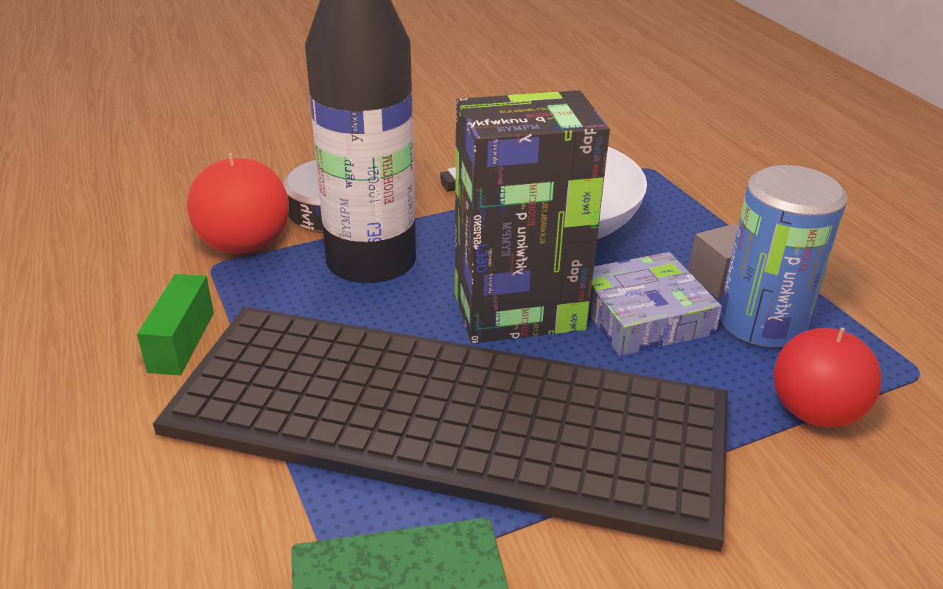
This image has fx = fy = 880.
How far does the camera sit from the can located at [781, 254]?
604 millimetres.
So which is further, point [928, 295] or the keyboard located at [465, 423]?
Point [928, 295].
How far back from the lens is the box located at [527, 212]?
596 millimetres.
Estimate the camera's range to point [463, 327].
669 millimetres.
